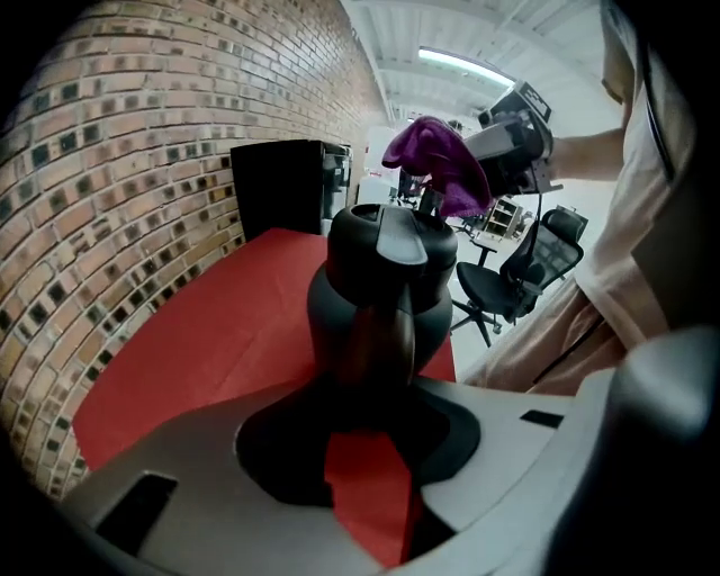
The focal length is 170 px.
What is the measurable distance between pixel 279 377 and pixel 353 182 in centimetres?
265.0

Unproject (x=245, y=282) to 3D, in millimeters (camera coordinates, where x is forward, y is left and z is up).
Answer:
(345, 246, -4)

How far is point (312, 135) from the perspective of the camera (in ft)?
3.249

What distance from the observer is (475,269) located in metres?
1.191

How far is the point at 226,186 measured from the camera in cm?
54.5

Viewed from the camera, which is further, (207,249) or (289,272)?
(207,249)

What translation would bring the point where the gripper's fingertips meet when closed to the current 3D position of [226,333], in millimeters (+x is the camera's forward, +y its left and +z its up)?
(134, 227, -37)

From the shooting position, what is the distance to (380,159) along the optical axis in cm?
130.6

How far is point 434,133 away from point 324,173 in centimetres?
46.6

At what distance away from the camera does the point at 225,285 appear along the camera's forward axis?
1.082ft

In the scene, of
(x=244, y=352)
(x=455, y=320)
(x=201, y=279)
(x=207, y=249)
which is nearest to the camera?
(x=244, y=352)

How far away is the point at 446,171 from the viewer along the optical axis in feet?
0.464

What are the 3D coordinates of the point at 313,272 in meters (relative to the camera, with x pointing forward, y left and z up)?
(0.402, 0.100, 0.020)

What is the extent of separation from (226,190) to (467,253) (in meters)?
3.227

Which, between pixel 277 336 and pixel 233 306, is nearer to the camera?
pixel 277 336

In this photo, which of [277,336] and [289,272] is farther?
[289,272]

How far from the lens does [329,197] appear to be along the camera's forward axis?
0.604 m

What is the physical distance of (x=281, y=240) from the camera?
519mm

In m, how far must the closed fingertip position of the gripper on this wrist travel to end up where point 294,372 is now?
0.163

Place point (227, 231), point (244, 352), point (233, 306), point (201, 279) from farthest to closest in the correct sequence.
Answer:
point (227, 231)
point (201, 279)
point (233, 306)
point (244, 352)

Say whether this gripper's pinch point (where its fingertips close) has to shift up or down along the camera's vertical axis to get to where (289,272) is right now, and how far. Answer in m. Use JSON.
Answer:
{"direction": "up", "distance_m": 0.074}

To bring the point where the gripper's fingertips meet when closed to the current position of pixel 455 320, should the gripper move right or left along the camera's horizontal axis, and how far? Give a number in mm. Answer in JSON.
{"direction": "right", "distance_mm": 913}

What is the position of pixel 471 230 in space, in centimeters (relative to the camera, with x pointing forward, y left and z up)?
(328.6, -264.0, 115.3)

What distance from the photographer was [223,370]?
0.196 metres

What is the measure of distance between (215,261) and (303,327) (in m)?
0.626

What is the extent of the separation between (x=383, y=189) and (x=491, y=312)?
1320mm

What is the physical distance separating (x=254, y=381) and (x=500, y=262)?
3.596 metres
